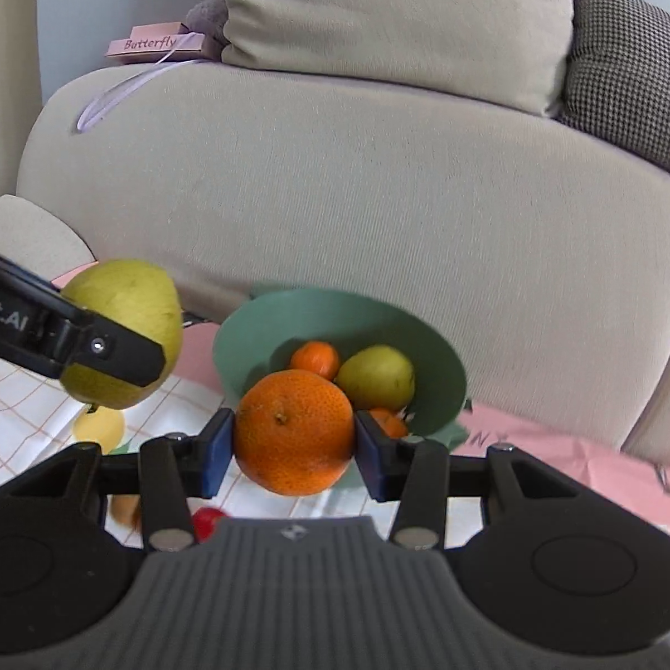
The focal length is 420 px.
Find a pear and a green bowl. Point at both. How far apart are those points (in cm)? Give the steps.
Pear: at (377, 377), depth ~ 33.7 cm
Green bowl: at (256, 341), depth ~ 36.9 cm
Offset across the image ~ 10.6 cm
Depth offset = 36.9 - 33.7 = 3.2 cm
Total distance = sqrt(offset across the image**2 + depth offset**2) = sqrt(10.6**2 + 3.2**2) = 11.1 cm
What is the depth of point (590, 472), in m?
0.295
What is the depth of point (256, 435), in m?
0.126
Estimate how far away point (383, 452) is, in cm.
9.8
